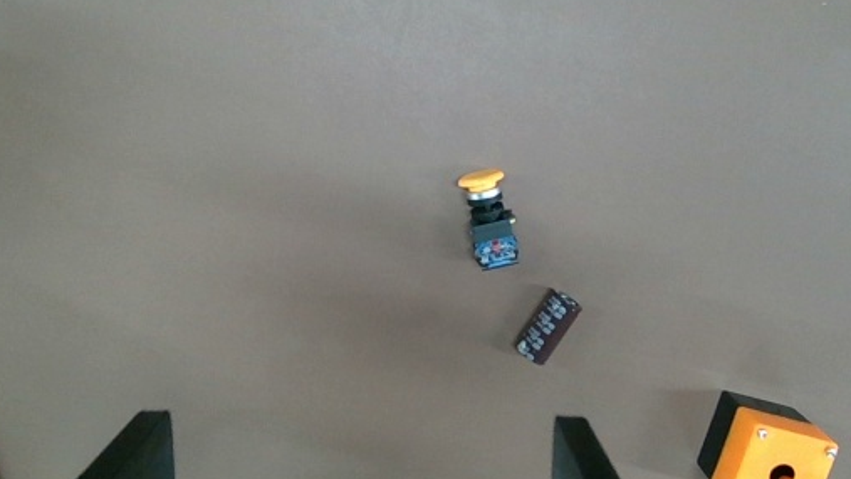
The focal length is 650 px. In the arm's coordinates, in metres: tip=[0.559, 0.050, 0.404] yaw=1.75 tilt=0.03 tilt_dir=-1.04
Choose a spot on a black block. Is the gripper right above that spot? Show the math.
Black block: at (546, 325)
Spot straight below the gripper: (408, 205)
Offset right in the picture ≈ 0.118 m
Offset up in the picture ≈ -0.103 m
Picture right, in the arm's axes = (cos(yaw), sin(yaw)) = (cos(1.75), sin(1.75)) = (-0.178, 0.984)
Picture up, in the arm's axes = (-sin(yaw), cos(yaw)) = (-0.984, -0.178)
Move = offset right × picture right + offset up × picture up = 0.118 × (-0.178, 0.984) + (-0.103) × (-0.984, -0.178) = (0.080, 0.134) m
New position = tip + move = (0.559, 0.050) + (0.080, 0.134) = (0.639, 0.184) m
Distance to move = √(0.080² + 0.134²) = 0.156 m
Lined up (within 0.02 m)? 0.156 ≥ 0.02, so no
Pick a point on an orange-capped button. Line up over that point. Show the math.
Orange-capped button: at (487, 219)
Spot straight below the gripper: (408, 205)
Offset right in the picture ≈ 0.066 m
Offset up in the picture ≈ -0.010 m
Picture right, in the arm's axes = (cos(yaw), sin(yaw)) = (cos(1.75), sin(1.75)) = (-0.178, 0.984)
Picture up, in the arm's axes = (-sin(yaw), cos(yaw)) = (-0.984, -0.178)
Move = offset right × picture right + offset up × picture up = 0.066 × (-0.178, 0.984) + (-0.010) × (-0.984, -0.178) = (-0.002, 0.067) m
New position = tip + move = (0.559, 0.050) + (-0.002, 0.067) = (0.557, 0.117) m
Distance to move = √((-0.002)² + 0.067²) = 0.067 m
Lined up already (within 0.02 m)? 0.067 ≥ 0.02, so no
